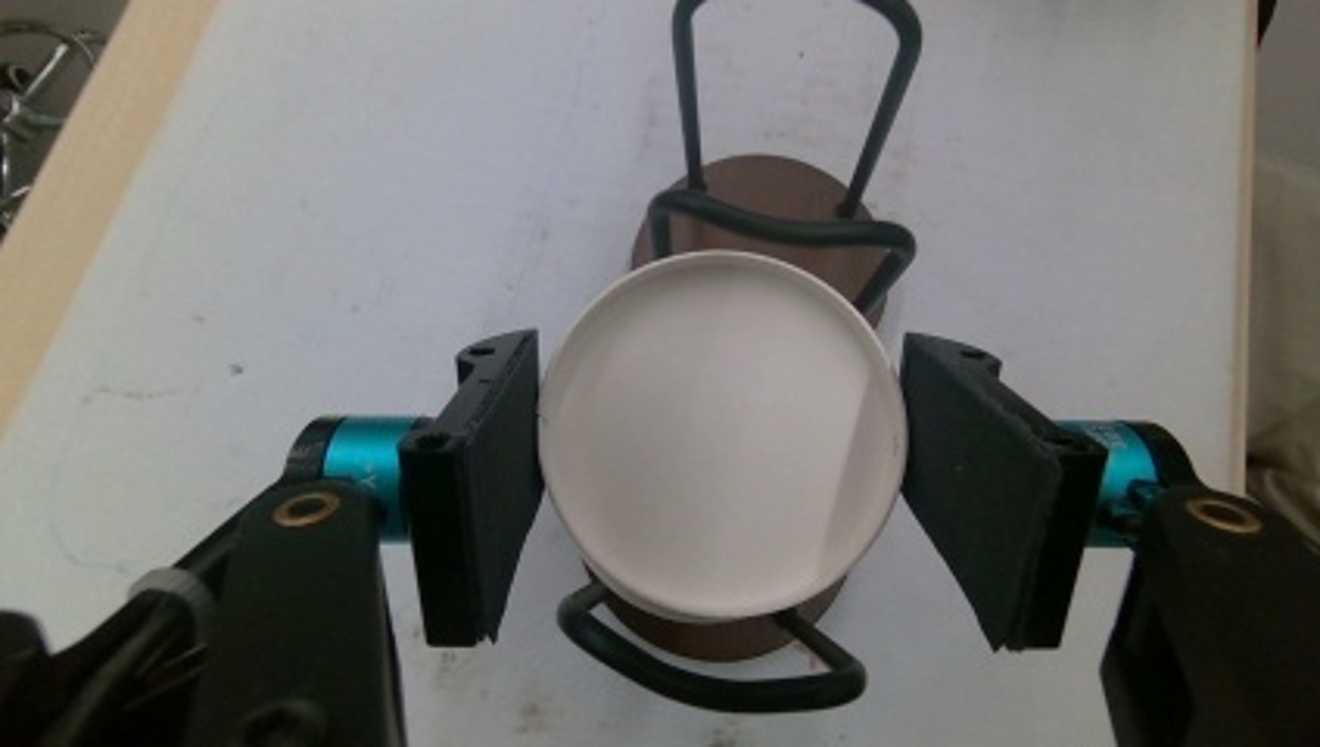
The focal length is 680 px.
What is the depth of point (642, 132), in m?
0.316
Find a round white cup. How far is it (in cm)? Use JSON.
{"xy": [723, 452], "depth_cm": 10.0}
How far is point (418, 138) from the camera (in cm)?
32.3
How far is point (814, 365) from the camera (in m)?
0.104
